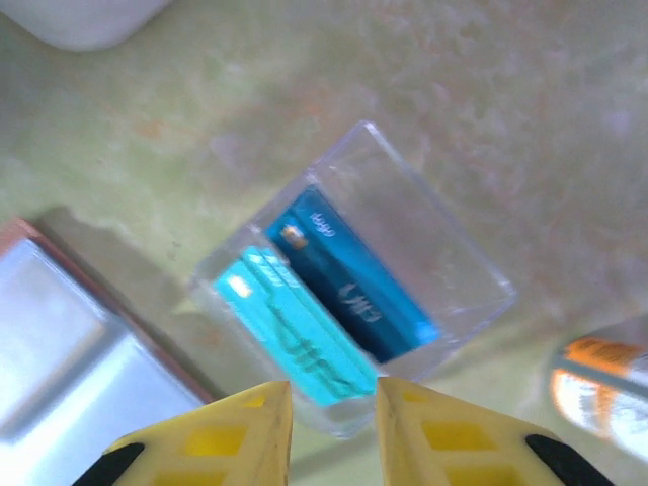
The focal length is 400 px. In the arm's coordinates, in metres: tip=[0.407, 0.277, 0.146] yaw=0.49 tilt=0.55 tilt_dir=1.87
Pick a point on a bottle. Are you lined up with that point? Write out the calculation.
Bottle: at (598, 390)
Going straight down, the gripper lands at: (311, 343)
Gap right in the picture ≈ 0.146 m
Gap up in the picture ≈ -0.030 m
Picture right, in the arm's axes = (cos(yaw), sin(yaw)) = (cos(0.49), sin(0.49)) = (0.882, 0.471)
Picture up, in the arm's axes = (-sin(yaw), cos(yaw)) = (-0.471, 0.882)
Move = gap right · picture right + gap up · picture up = 0.146 · (0.882, 0.471) + (-0.030) · (-0.471, 0.882) = (0.143, 0.042) m
Goal = tip + move = (0.407, 0.277) + (0.143, 0.042) = (0.550, 0.319) m
Length of the move = √(0.143² + 0.042²) = 0.149 m
Lined up (within 0.02 m)? 0.149 ≥ 0.02, so no
